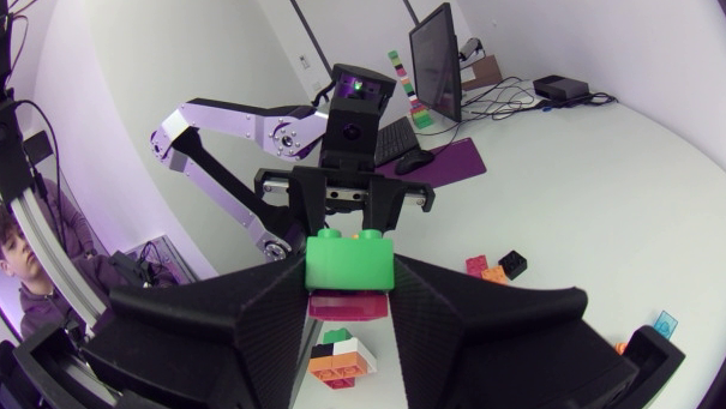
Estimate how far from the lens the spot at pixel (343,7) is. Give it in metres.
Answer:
2.064
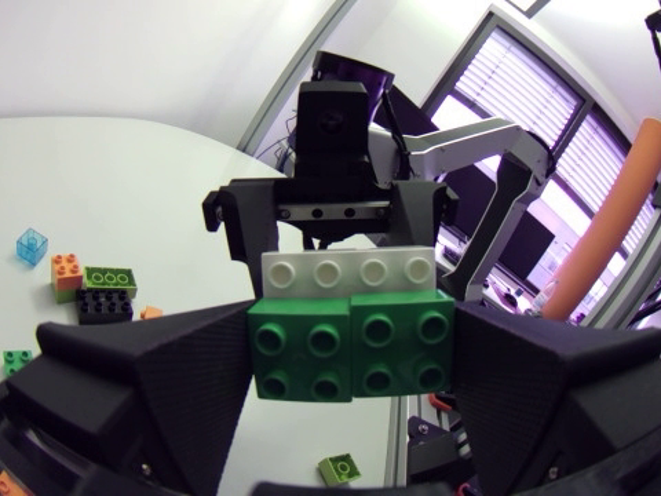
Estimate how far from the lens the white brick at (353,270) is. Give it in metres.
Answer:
0.114
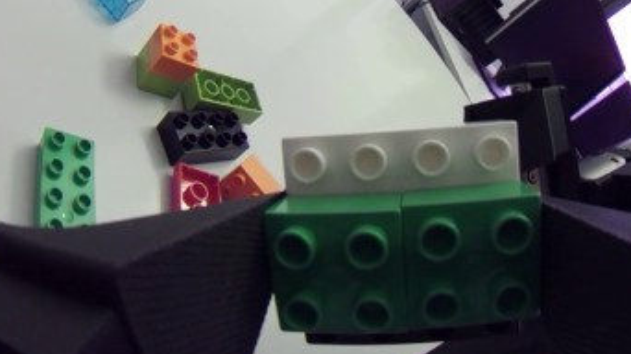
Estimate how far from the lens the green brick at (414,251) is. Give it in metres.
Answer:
0.100
